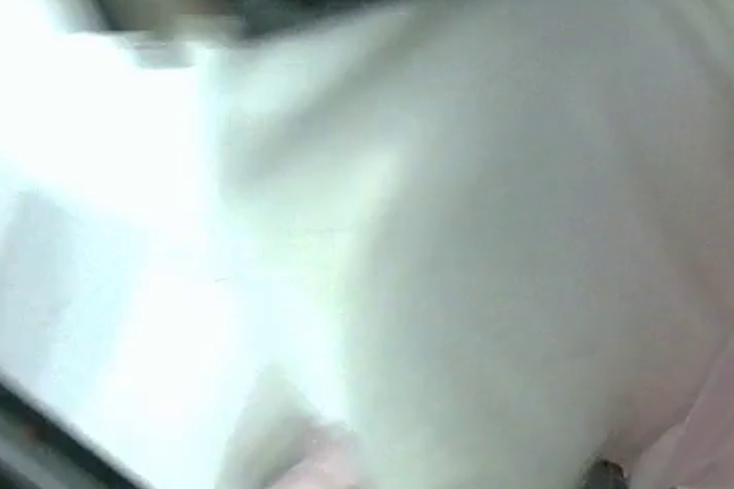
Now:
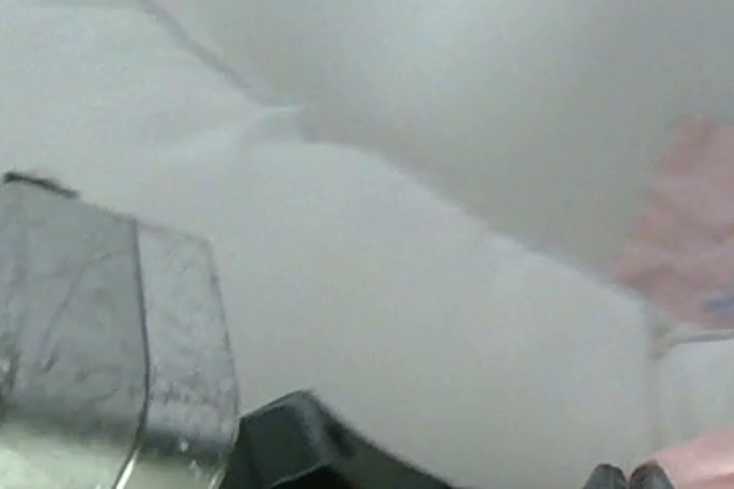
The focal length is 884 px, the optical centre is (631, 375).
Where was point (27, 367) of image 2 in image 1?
moved
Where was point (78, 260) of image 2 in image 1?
moved
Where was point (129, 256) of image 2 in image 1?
moved
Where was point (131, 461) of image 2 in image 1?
moved
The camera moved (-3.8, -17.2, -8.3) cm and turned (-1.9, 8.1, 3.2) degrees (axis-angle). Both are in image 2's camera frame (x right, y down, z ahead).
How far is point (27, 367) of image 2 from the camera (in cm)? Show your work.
Match in image 1: it moved, so can't triangulate
Depth ≈ 8.3 cm
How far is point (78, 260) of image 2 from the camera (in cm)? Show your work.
Match in image 1: it moved, so can't triangulate
Depth ≈ 9.6 cm
